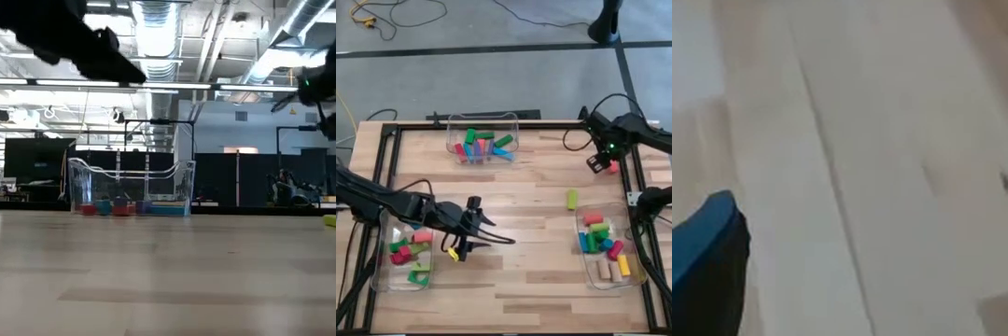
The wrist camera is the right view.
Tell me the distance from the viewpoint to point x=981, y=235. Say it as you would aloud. twenty-six centimetres
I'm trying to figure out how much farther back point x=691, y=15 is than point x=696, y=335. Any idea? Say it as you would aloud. twenty-nine centimetres
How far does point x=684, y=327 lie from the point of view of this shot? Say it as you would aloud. seven centimetres
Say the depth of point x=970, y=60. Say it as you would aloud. thirty-two centimetres
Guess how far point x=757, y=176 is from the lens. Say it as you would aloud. thirty centimetres
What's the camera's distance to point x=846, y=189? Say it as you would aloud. twenty-nine centimetres
